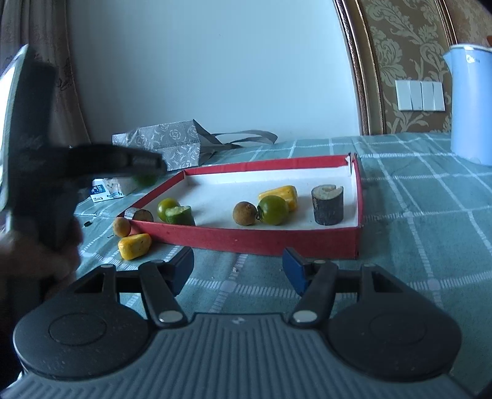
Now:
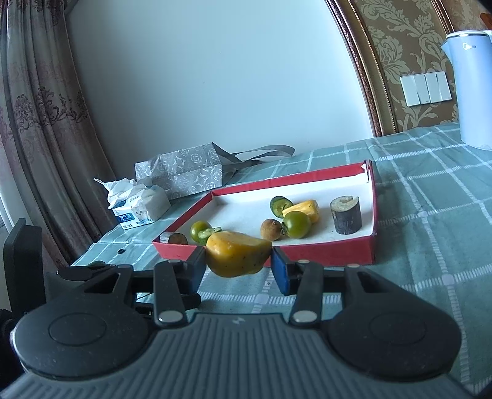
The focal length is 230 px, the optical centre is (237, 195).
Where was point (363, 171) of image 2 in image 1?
[347, 164]
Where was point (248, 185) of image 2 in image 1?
[223, 167]
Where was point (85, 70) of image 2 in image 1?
[77, 37]
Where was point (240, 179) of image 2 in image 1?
[217, 160]
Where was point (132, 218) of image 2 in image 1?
[103, 190]
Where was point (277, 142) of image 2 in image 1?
[261, 128]
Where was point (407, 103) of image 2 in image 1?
[399, 107]
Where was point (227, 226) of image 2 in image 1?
[196, 205]
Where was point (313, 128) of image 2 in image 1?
[299, 118]
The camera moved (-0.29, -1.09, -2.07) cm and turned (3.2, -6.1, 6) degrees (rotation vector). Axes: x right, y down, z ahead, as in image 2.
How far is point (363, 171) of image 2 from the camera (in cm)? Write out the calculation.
In image 1: (347, 164)
Lens distortion: too large to triangulate
Depth by eye ≈ 31.8 cm
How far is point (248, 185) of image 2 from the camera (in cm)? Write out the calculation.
In image 1: (223, 167)
Lens distortion: small
With the camera's turn undone = (223, 167) rotated by (-3.2, 6.1, -6) degrees = (245, 180)
Parallax in y = 180 − 185 = -5 px, too small to triangulate
Depth by eye ≈ 43.3 cm
